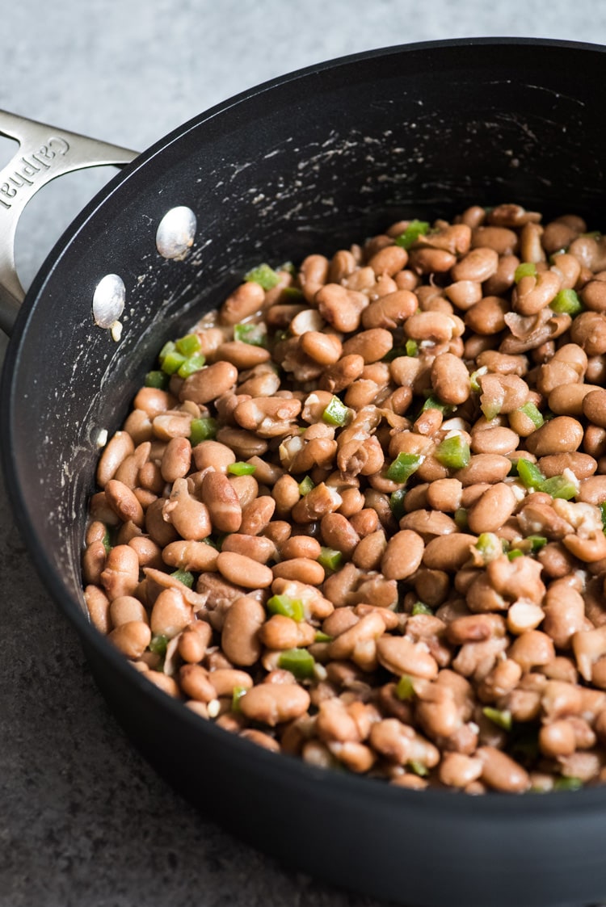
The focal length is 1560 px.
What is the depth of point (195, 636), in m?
0.330
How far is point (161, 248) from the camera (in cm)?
38.4
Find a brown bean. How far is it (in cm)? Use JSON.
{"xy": [275, 703], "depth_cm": 31.6}
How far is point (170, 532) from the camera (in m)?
0.357
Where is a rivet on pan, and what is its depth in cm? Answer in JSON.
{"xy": [109, 300], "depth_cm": 37.4}
